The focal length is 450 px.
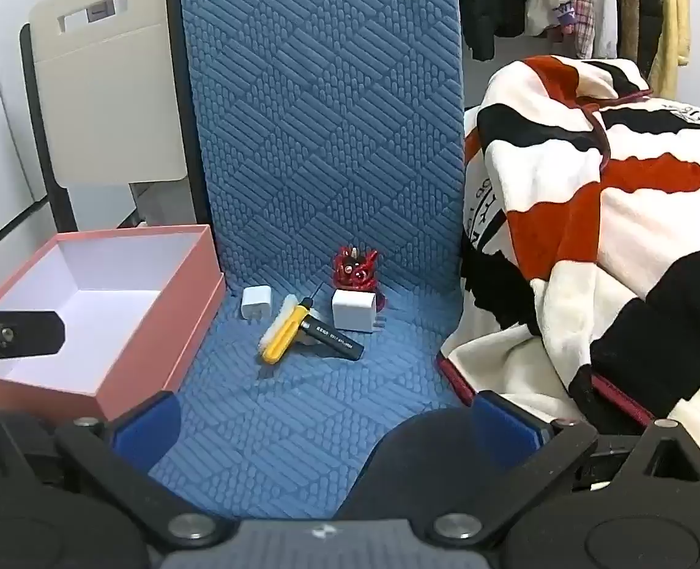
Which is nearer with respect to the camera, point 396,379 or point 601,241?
point 601,241

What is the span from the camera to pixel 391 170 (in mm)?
585

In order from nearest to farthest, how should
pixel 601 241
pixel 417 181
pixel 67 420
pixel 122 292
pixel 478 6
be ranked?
pixel 601 241 < pixel 67 420 < pixel 417 181 < pixel 122 292 < pixel 478 6

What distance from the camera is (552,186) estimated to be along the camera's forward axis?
0.418 meters

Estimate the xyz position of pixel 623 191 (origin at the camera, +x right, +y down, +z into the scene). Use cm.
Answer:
(27.5, -9.2, 38.9)

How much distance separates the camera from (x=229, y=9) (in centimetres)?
49.3

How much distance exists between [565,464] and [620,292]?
309 mm

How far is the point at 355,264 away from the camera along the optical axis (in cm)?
60.4

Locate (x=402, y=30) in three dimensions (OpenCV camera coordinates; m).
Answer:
(0.068, -0.310, 0.491)

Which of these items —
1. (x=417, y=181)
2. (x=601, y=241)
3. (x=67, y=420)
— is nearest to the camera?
(x=601, y=241)

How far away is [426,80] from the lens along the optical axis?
51.6 centimetres

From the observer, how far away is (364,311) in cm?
58.0

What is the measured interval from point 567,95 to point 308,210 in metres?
0.463

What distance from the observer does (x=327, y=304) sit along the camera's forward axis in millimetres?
657

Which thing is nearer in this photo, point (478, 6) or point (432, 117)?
point (432, 117)

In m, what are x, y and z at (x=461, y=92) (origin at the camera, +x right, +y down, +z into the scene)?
(0.140, -0.237, 0.517)

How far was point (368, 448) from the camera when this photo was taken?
0.446m

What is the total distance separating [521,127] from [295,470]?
483 millimetres

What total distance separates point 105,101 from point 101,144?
0.240ft

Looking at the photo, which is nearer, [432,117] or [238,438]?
[238,438]

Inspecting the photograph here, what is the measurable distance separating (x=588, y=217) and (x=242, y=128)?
0.442m

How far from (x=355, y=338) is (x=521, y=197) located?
0.281m

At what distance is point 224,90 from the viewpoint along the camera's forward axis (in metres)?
0.549
